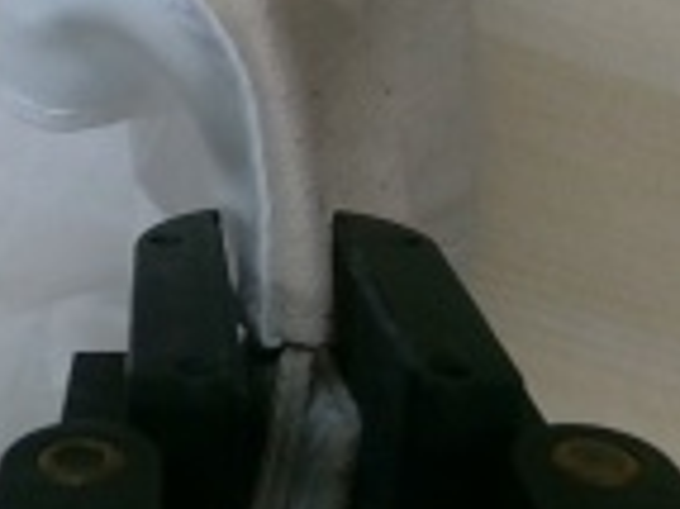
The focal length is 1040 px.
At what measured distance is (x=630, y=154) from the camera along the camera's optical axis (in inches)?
7.93

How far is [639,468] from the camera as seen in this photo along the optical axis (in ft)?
0.24

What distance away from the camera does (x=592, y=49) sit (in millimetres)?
199

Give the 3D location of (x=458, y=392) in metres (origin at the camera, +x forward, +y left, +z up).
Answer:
(0.074, -0.008, -0.010)

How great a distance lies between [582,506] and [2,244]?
142 millimetres

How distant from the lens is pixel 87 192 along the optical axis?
0.603ft

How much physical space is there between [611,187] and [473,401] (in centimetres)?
13.6

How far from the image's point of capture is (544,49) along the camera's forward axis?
199 millimetres

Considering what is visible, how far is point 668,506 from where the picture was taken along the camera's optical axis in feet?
0.23

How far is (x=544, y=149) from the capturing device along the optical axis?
0.20 metres

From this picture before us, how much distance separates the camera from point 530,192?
0.663 ft

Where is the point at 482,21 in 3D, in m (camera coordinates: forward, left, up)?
(0.198, -0.026, 0.044)

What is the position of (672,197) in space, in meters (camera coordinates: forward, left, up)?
(0.202, -0.060, 0.011)

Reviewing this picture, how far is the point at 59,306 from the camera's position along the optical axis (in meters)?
0.19

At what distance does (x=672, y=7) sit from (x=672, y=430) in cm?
7.9
